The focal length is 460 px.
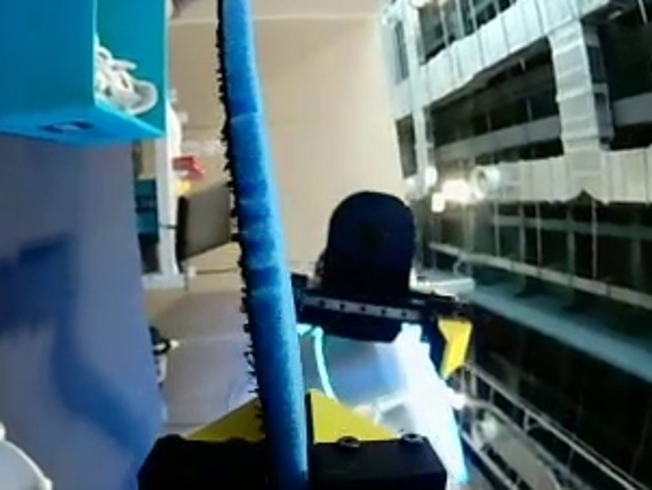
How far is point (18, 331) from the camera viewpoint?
401 millimetres

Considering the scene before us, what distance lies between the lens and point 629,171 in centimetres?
387.3

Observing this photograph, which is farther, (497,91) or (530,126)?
(497,91)

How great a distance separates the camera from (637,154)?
12.180ft

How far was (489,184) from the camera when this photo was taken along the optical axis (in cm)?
616.6

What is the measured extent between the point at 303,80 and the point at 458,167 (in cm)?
486.4

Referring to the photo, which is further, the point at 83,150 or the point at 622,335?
the point at 622,335

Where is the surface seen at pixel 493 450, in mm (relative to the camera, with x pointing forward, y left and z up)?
(6391, -2676, -3259)

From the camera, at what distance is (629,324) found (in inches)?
172.65

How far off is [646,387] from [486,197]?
346.9 cm

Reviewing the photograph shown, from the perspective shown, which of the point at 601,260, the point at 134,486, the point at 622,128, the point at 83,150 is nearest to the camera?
the point at 83,150

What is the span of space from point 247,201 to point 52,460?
1.754 ft

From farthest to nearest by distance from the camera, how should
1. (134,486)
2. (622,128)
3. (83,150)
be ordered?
(622,128) > (134,486) > (83,150)

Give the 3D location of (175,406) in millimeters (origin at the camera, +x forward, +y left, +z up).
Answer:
(2143, 751, -837)

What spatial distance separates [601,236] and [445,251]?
3001mm

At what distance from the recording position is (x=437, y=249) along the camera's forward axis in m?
7.724

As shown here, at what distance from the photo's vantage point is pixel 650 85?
3.704 m

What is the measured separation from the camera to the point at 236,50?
88 millimetres

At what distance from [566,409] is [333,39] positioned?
5.472 metres

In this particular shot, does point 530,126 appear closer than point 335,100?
No

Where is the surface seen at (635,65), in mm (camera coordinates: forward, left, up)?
(3817, -3388, 1850)

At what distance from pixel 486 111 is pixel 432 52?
1.439m

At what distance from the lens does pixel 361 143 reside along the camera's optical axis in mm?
2554
